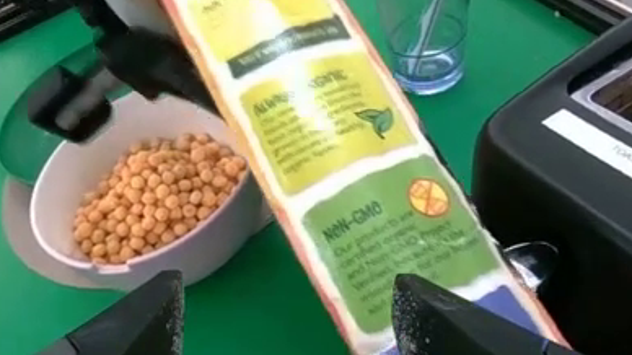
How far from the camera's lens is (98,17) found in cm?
28.4

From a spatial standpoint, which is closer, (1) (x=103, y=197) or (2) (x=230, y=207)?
(2) (x=230, y=207)

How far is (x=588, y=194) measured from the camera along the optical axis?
0.211 m

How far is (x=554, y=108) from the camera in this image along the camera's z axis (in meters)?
0.243

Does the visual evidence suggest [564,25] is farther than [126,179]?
Yes

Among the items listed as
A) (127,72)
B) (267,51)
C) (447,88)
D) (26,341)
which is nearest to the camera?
(267,51)

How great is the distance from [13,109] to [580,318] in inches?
23.32

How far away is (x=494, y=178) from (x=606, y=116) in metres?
0.048

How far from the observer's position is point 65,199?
40.3 centimetres

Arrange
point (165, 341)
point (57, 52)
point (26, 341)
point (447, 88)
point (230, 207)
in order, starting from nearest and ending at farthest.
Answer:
point (165, 341)
point (230, 207)
point (26, 341)
point (447, 88)
point (57, 52)

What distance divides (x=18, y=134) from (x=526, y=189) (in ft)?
1.780

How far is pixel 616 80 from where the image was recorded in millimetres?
247

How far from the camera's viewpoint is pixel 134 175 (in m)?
0.420

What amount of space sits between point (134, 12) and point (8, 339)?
308 millimetres

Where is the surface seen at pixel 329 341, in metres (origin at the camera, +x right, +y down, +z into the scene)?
(0.008, 0.111, 0.359)

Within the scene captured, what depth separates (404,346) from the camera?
0.102 metres

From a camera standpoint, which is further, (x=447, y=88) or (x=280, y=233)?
(x=447, y=88)

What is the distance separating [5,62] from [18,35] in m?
0.080

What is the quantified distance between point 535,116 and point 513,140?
0.64 inches

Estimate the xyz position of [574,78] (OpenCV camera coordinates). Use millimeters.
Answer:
(112, -43, 251)

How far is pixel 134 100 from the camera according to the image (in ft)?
1.445

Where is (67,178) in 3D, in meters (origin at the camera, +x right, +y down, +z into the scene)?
(-0.204, 0.000, 0.411)

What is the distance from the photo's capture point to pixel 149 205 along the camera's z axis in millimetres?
396
